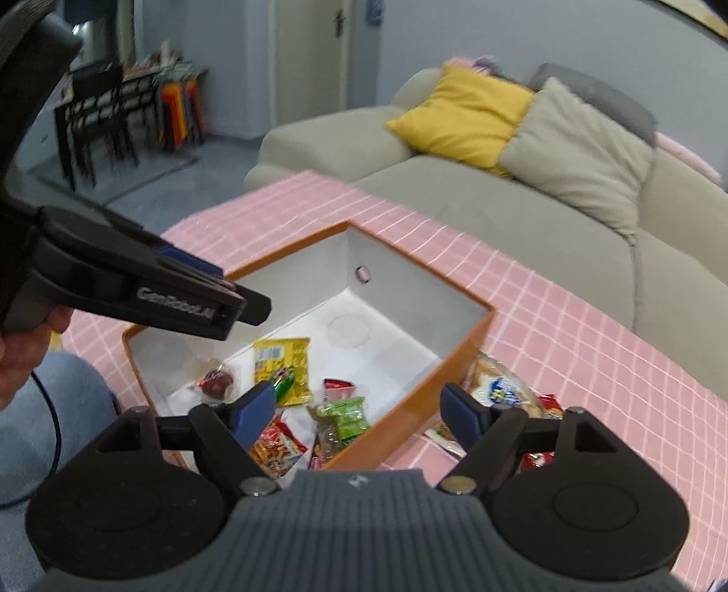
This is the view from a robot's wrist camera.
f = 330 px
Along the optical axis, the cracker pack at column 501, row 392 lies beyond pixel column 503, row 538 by 267 mm.
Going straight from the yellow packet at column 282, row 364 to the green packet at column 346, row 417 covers 112 mm.
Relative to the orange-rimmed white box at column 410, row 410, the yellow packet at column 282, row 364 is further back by 111 mm.
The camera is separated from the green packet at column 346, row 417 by 285 mm.
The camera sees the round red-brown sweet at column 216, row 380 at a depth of 326 mm.
